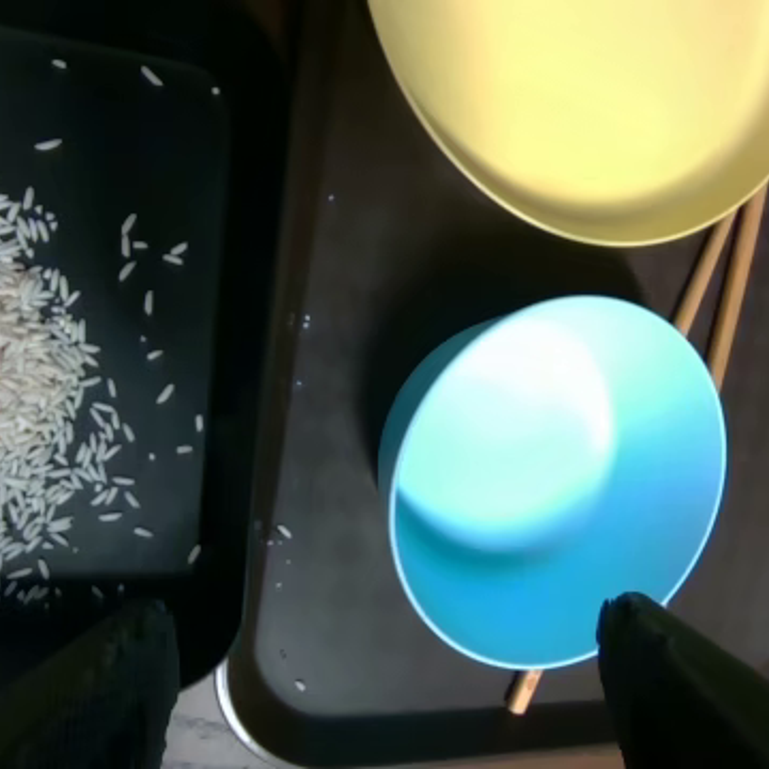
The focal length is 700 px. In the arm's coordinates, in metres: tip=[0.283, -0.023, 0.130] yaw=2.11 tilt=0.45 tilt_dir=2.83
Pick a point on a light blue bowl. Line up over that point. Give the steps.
Light blue bowl: pixel (552, 451)
Spot straight below the gripper: (245, 438)
Error right in the picture ≈ 0.117 m
Error up in the picture ≈ -0.019 m
Picture right, in the arm's axes = (cos(yaw), sin(yaw)) = (cos(2.11), sin(2.11)) = (-0.513, 0.858)
Picture up, in the arm's axes = (-sin(yaw), cos(yaw)) = (-0.858, -0.513)
Move = error right × picture right + error up × picture up = 0.117 × (-0.513, 0.858) + (-0.019) × (-0.858, -0.513) = (-0.044, 0.110) m
Goal = tip + move = (0.283, -0.023) + (-0.044, 0.110) = (0.239, 0.087) m
Length of the move = √((-0.044)² + 0.110²) = 0.118 m
Already lined up (within 0.02 m)? 0.118 ≥ 0.02, so no
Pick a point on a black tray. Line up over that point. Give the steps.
Black tray: pixel (171, 152)
Spot straight below the gripper: (245, 438)
Error right in the picture ≈ -0.016 m
Error up in the picture ≈ 0.082 m
Picture right, in the arm's axes = (cos(yaw), sin(yaw)) = (cos(2.11), sin(2.11)) = (-0.513, 0.858)
Picture up, in the arm's axes = (-sin(yaw), cos(yaw)) = (-0.858, -0.513)
Move = error right × picture right + error up × picture up = -0.016 × (-0.513, 0.858) + 0.082 × (-0.858, -0.513) = (-0.062, -0.056) m
Goal = tip + move = (0.283, -0.023) + (-0.062, -0.056) = (0.221, -0.079) m
Length of the move = √((-0.062)² + (-0.056)²) = 0.084 m
Already lined up (within 0.02 m)? 0.084 ≥ 0.02, so no
